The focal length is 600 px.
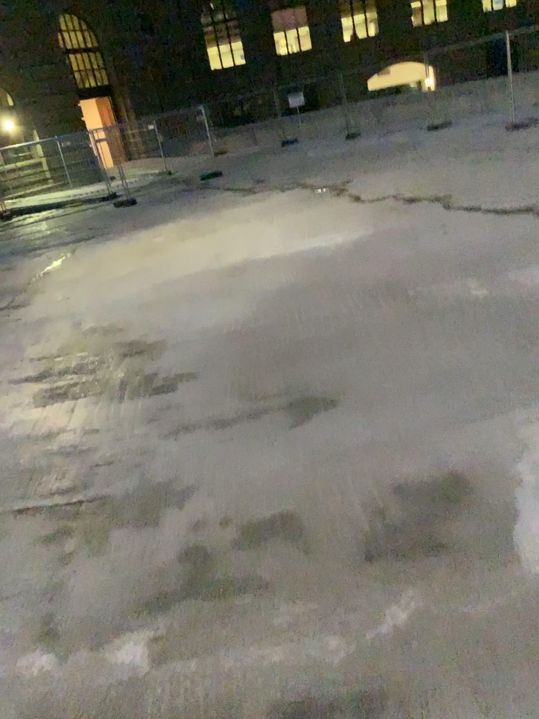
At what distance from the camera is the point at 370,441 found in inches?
115

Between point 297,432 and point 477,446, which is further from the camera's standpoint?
point 297,432

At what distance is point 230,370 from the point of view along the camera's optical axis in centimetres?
411

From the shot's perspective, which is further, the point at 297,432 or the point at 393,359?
the point at 393,359

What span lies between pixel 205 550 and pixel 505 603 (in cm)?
113

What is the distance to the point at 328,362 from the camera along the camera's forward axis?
3.90m

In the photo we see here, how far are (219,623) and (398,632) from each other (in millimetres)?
607

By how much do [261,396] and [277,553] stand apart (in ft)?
4.70

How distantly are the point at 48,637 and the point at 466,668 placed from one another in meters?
1.43

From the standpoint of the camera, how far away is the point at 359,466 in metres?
2.74

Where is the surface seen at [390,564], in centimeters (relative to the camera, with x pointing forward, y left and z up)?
(214, -44, -76)

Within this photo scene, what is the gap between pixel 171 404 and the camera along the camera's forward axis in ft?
12.5

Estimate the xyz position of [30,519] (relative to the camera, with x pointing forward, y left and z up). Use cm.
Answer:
(290, 115, -81)

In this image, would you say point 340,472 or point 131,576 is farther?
point 340,472

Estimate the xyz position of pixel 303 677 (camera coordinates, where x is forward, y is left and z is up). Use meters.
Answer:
(1.79, -0.10, -0.97)

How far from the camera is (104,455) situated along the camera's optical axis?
3350mm

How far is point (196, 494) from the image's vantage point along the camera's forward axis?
279cm

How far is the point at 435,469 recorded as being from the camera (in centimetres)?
261

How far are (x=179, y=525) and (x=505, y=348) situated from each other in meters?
2.18

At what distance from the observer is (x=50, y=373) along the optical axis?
4.80 meters

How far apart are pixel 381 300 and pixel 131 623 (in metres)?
3.32

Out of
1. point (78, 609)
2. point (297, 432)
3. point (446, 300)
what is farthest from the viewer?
point (446, 300)

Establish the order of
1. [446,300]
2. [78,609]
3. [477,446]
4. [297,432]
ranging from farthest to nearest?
[446,300] → [297,432] → [477,446] → [78,609]
